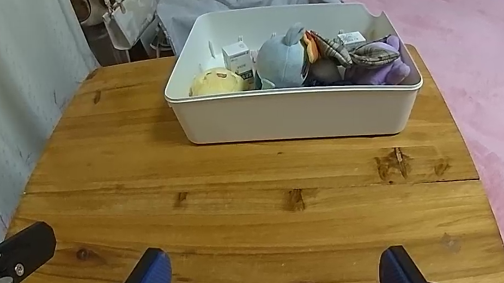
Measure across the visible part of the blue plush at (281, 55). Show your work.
Actual span ≈ 6.2 cm
Edge pixels: (256, 57), (305, 55)
Span in the image = sqrt((305 - 256)^2 + (57 - 55)^2) = 49 px
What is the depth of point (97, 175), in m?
0.429
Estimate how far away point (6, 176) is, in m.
0.480
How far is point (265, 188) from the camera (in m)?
0.392
